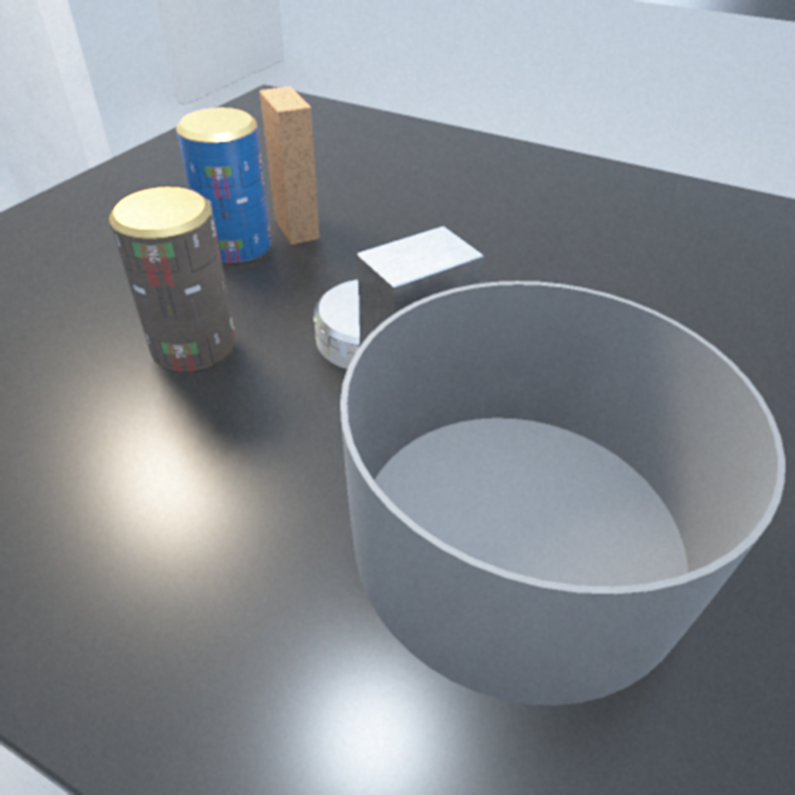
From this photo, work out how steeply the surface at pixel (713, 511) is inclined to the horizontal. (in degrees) 88
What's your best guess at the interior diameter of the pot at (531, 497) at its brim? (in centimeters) 20.3
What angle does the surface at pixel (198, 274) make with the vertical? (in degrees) 0
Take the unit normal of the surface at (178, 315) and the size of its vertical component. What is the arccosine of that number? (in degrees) 90
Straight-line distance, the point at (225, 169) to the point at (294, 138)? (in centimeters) 7.1
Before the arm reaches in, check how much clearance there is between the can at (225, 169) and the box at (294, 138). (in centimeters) 1.7
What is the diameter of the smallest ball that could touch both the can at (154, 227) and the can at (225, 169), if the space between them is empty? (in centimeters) 8.8
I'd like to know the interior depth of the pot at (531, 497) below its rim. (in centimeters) 11.1
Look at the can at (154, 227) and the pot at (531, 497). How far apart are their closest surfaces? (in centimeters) 15.6
